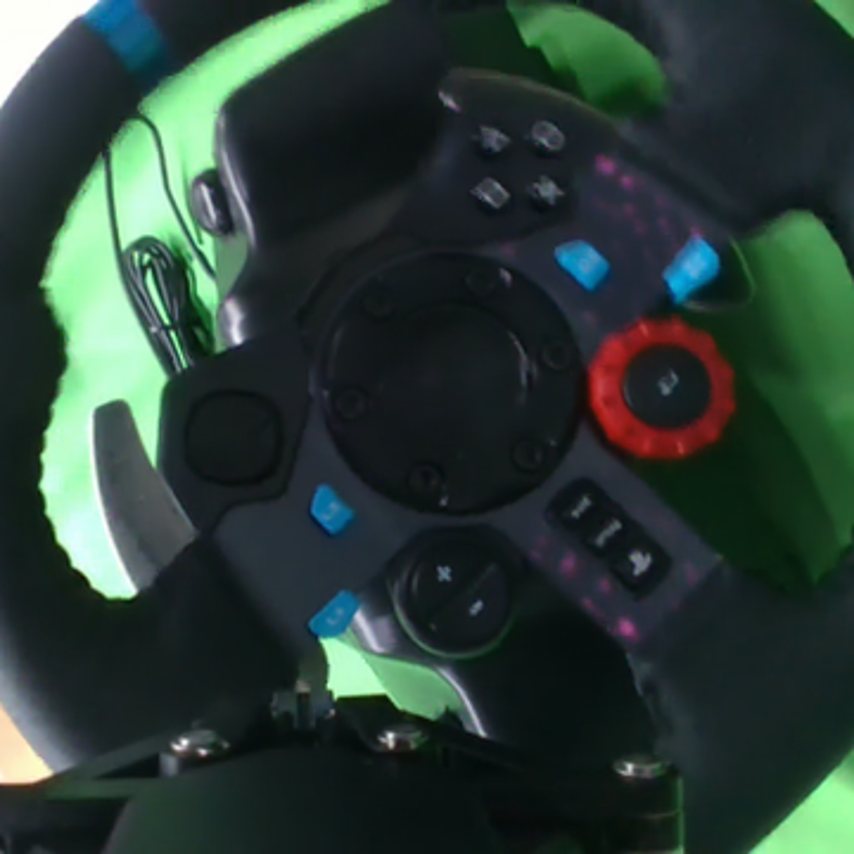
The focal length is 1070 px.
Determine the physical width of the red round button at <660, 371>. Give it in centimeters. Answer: approx. 3.5 cm
